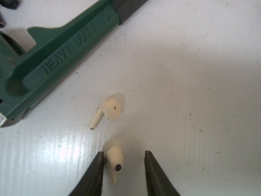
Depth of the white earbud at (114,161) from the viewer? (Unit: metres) 0.093 m.
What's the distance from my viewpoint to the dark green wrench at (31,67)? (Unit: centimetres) 7.7 cm.
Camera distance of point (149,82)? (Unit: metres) 0.103 m.
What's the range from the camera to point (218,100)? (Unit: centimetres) 11.2 cm.
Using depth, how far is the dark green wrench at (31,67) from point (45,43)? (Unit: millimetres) 20 mm.
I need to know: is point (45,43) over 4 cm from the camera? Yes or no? Yes.
